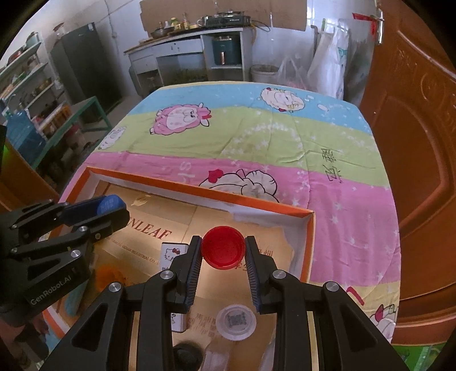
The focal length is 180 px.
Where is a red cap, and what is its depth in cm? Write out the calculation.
Position in the image: (223, 247)
Opposite edges: (223, 225), (223, 270)
Span in the image = 270 - 225 = 45 px
Physical span ≈ 3.0 cm
Depth = focal length * physical span / span in the image = 180 * 3.0 / 45 = 12.0 cm
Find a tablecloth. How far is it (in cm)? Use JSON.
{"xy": [256, 136], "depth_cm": 23.6}
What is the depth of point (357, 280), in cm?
12.2
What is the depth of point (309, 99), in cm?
29.7
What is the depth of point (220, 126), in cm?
25.9
